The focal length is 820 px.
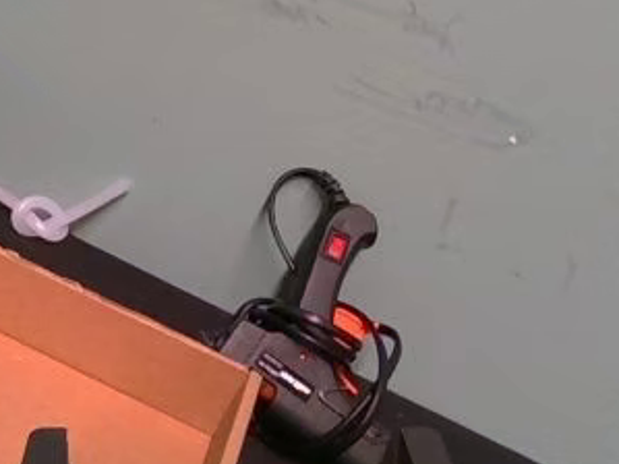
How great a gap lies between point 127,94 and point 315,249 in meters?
0.124

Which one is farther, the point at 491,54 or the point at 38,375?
the point at 491,54

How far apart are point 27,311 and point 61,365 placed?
2.8 centimetres

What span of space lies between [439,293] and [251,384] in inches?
4.85

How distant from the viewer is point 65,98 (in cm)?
41.0

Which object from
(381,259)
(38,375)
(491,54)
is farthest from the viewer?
(381,259)

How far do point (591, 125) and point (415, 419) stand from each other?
0.168 meters

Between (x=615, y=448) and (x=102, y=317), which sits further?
(x=615, y=448)

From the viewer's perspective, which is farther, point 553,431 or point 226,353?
point 553,431

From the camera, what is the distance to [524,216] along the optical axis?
39.2cm

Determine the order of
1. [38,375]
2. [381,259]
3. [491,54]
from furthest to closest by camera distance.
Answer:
[381,259] → [491,54] → [38,375]

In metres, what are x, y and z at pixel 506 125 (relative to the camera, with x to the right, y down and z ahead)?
(0.087, -0.048, 0.378)

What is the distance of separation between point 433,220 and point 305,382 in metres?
0.102

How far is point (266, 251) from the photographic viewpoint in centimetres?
42.2

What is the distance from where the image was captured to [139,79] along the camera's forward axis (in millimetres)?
398

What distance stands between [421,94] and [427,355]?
136mm

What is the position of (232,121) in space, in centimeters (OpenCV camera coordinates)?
(-3.8, -5.4, 39.8)

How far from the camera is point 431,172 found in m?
0.391

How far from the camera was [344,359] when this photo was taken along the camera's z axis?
36.6 cm

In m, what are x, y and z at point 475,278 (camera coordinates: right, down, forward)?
(0.079, 0.022, 0.408)

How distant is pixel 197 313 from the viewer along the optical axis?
426 mm

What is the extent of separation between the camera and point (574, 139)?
37.5 centimetres

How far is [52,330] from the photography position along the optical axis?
34.5cm
